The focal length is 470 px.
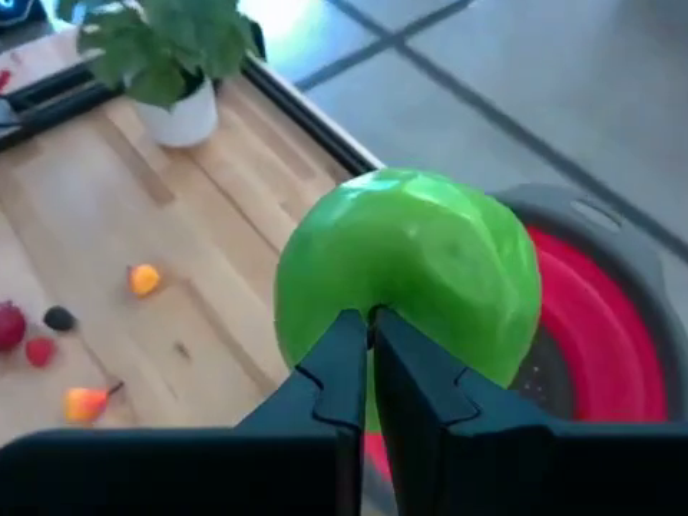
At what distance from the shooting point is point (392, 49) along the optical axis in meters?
2.009

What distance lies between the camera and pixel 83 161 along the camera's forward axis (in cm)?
56.7

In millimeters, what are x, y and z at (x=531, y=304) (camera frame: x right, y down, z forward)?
(43, 11, 109)

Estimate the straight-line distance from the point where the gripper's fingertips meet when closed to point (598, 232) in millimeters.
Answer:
230

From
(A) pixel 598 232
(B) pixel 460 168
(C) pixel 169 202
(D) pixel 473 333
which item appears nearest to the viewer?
(D) pixel 473 333

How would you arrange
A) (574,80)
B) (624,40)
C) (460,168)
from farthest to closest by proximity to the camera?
(624,40), (574,80), (460,168)

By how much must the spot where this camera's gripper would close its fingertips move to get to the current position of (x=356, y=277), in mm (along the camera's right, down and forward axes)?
(-5, -13, 1)

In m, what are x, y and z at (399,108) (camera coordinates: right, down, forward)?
(0.216, -0.586, 1.829)

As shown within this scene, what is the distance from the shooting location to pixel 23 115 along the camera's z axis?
0.575m

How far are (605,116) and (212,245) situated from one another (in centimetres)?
186.3

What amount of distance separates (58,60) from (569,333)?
72.3cm

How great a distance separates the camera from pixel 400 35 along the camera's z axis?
2056 millimetres

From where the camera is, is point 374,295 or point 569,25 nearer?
point 374,295

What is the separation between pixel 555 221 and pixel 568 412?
0.382 feet

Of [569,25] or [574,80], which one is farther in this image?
[569,25]

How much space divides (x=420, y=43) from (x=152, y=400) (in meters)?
1.993

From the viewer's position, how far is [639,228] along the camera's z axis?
1.589m

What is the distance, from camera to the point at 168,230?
1.716 feet

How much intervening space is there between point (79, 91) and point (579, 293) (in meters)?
0.636

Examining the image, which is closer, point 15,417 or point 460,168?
point 15,417

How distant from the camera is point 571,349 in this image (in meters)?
0.293

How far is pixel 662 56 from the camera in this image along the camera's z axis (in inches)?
80.67

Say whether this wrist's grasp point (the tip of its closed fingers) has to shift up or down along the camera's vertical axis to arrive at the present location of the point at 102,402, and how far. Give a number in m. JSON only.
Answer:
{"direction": "down", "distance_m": 0.113}

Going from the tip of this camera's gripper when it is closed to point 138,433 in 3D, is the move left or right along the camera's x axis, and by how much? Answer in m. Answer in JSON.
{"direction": "left", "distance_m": 0.024}

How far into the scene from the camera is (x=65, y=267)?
49.4 cm

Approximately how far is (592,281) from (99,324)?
1.442ft

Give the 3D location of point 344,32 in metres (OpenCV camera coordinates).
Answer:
(0.003, -0.999, 2.053)
